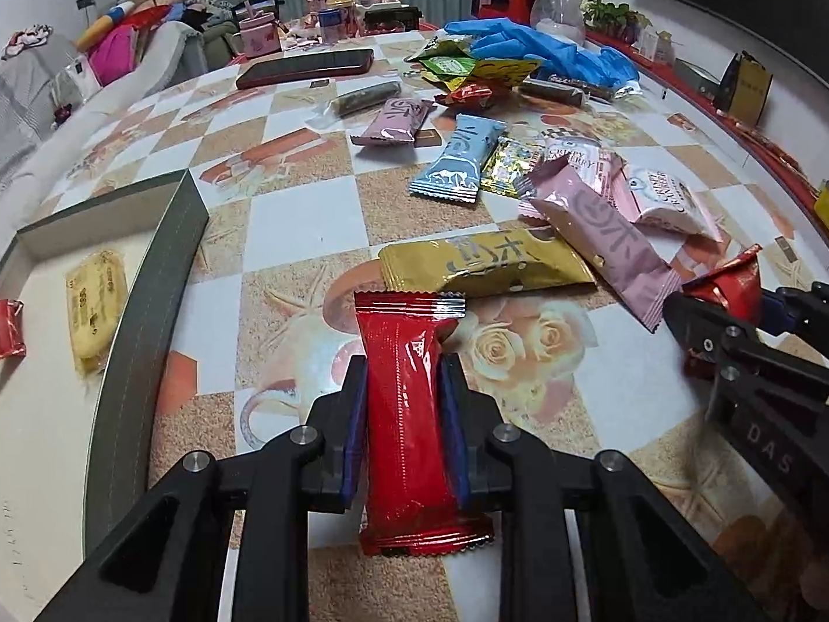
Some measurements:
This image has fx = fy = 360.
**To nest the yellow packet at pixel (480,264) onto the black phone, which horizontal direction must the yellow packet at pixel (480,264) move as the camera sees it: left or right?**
Left.

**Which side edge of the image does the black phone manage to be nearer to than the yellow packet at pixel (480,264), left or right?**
Left.

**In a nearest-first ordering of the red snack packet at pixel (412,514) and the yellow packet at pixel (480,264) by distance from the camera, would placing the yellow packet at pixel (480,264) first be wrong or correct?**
Wrong.

